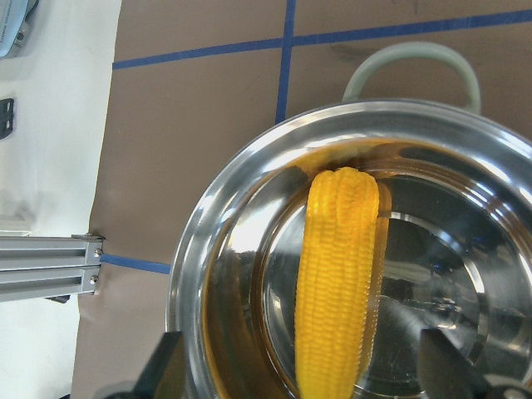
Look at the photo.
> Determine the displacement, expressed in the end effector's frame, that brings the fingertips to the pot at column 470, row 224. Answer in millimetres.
right: 116, up: 33, forward: 88
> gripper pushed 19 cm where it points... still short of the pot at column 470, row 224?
No
